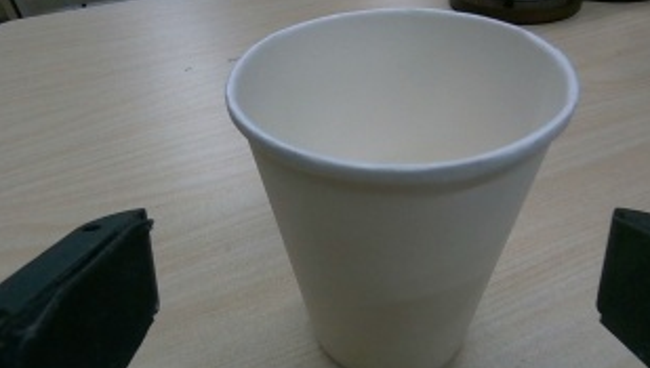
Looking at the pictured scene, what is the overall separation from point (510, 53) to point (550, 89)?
19 millimetres

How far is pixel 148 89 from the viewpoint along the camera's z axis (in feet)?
0.974

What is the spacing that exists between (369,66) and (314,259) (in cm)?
6.1

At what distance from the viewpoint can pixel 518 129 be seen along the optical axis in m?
0.113

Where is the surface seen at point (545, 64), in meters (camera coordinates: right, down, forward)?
(0.051, -0.027, 0.103)

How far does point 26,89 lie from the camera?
309 millimetres

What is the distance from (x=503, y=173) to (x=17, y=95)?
32.6 cm

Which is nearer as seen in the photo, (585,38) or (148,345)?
(148,345)

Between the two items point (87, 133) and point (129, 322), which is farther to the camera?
point (87, 133)

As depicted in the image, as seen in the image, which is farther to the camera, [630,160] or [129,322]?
[630,160]

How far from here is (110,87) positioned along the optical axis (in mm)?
302

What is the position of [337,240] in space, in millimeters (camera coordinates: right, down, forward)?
(3, 11, 91)

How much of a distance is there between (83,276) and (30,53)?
0.368 meters

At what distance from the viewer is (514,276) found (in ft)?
0.523

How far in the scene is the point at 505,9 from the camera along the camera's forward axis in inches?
13.44

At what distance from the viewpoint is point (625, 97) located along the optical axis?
25.3 centimetres

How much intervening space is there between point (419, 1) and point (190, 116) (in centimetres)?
24.4

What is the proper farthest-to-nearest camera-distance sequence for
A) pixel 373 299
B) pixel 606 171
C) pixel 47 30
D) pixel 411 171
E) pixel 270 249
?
pixel 47 30 > pixel 606 171 > pixel 270 249 > pixel 373 299 > pixel 411 171

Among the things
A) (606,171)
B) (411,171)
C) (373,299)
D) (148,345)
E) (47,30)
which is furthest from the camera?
(47,30)

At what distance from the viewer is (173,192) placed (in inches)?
8.27

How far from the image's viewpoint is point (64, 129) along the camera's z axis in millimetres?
264

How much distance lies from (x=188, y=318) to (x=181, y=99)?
164 millimetres

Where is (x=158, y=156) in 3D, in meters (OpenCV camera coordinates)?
(-0.084, -0.014, 0.234)
